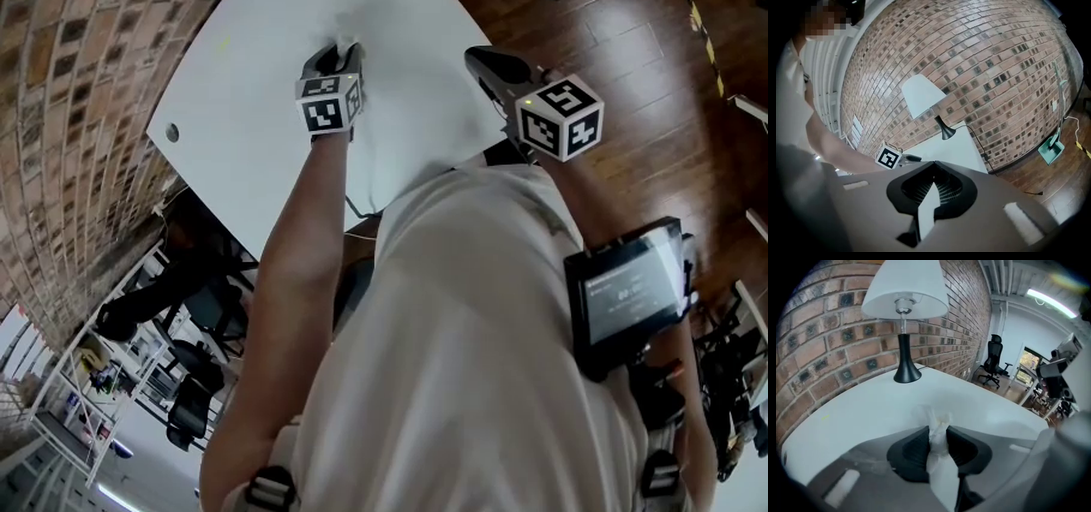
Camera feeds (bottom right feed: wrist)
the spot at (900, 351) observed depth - 20 centimeters
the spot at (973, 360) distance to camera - 138 centimeters
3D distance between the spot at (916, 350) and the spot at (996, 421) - 41 centimeters
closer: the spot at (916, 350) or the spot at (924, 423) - the spot at (924, 423)
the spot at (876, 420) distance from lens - 12 centimeters
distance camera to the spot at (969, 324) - 67 centimeters
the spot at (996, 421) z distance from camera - 12 centimeters
